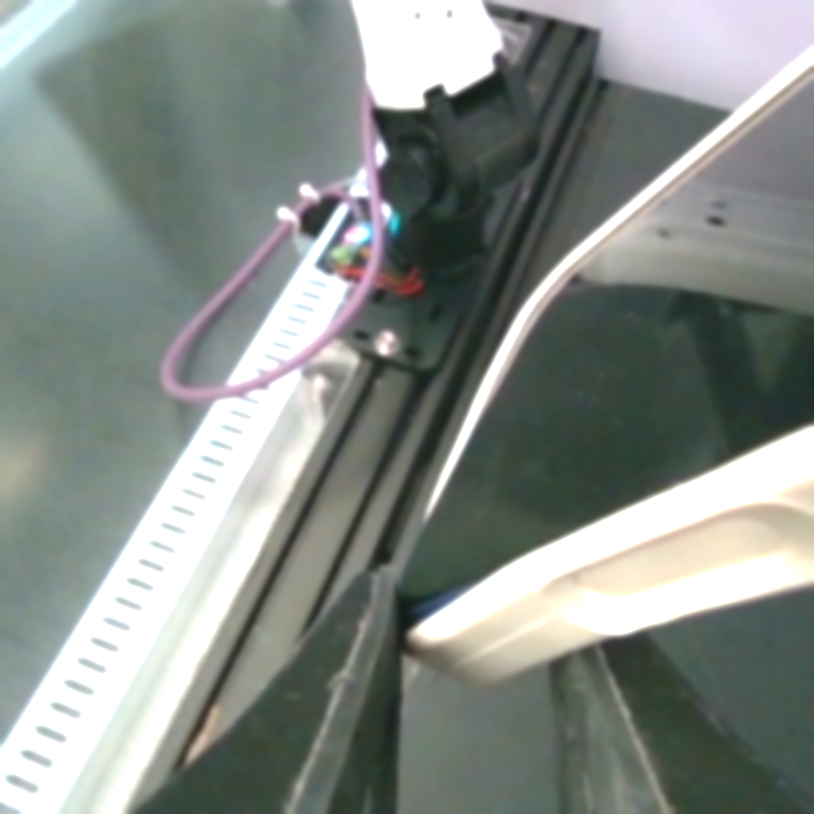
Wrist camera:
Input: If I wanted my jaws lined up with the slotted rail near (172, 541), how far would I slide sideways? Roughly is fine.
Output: 16 cm left.
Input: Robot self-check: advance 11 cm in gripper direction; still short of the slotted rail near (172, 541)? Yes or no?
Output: Yes.
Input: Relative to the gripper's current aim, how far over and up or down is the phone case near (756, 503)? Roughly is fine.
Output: 2 cm right / 4 cm up.
